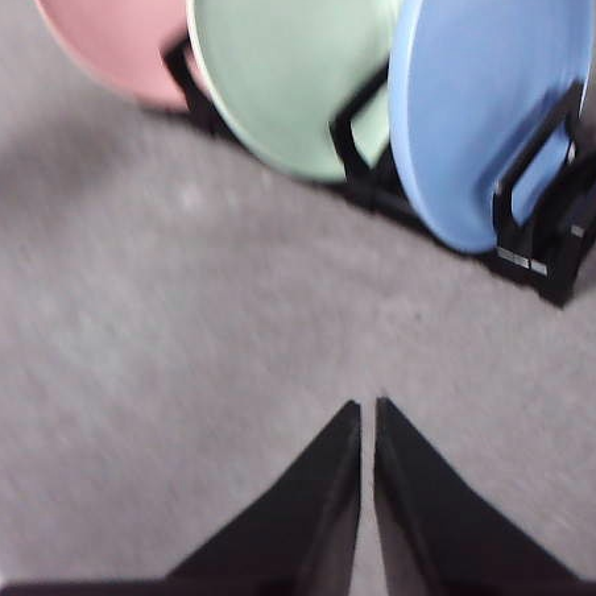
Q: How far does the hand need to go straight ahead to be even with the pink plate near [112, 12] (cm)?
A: 39.3 centimetres forward.
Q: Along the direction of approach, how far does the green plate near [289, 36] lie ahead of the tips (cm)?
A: Roughly 34.3 centimetres ahead of the tips.
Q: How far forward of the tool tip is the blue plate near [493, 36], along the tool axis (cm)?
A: Approximately 26.3 centimetres.
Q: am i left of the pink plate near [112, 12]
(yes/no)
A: No.
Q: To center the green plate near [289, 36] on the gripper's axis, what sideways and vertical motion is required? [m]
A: Move 0.053 metres to the left and 0.079 metres up.
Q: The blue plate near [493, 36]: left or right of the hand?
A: Right, judging by the image.
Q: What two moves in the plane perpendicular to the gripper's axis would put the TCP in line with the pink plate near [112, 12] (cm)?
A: The in-plane displacement from the gripper axis to the pink plate near [112, 12] amounts to 19.2 centimetres to the left and 9.6 centimetres up.
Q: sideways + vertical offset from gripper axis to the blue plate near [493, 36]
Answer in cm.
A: Aligning the claw with the blue plate near [493, 36] in the gripper's own frame takes 7.3 centimetres to the right and 7.7 centimetres up.
